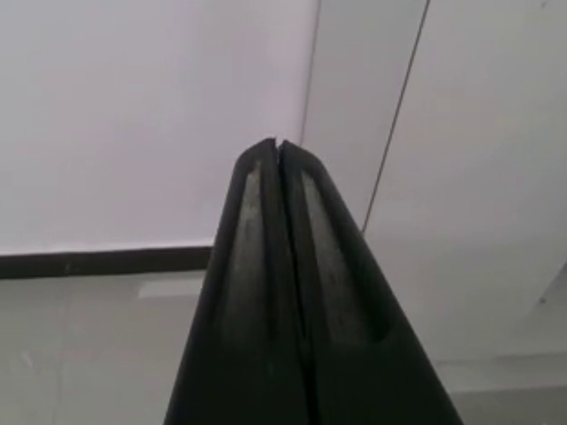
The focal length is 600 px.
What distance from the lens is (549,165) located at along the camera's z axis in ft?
1.68

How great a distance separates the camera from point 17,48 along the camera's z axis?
615mm

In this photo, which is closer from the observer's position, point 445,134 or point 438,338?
point 445,134

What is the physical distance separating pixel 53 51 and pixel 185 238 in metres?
0.36

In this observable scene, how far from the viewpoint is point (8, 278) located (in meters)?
0.90

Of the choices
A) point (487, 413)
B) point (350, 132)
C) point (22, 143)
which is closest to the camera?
point (350, 132)

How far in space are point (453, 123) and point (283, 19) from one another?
10.51 inches

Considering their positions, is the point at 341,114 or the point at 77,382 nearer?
the point at 341,114

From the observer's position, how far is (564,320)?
850mm

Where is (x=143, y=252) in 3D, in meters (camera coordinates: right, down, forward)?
(-0.218, 0.061, 0.902)

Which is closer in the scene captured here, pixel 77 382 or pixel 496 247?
pixel 496 247

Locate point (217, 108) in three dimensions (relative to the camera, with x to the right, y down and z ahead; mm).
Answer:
(-82, -128, 720)

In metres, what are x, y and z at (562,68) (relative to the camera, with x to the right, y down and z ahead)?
(0.194, -0.102, 0.431)

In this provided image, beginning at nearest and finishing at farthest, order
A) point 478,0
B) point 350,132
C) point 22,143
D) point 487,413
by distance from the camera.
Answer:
point 478,0 → point 350,132 → point 22,143 → point 487,413

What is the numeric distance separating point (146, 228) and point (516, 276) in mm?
501

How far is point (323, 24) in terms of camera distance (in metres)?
0.62

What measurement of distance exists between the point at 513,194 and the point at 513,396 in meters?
0.50

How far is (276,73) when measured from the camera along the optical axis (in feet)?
2.27

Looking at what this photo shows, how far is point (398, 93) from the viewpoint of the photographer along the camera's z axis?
1.382 feet

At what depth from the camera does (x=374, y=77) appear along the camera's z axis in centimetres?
46.3

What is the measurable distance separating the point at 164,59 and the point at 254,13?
0.11 metres

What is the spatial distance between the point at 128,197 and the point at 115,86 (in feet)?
0.63

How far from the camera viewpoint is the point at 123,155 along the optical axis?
0.75 m
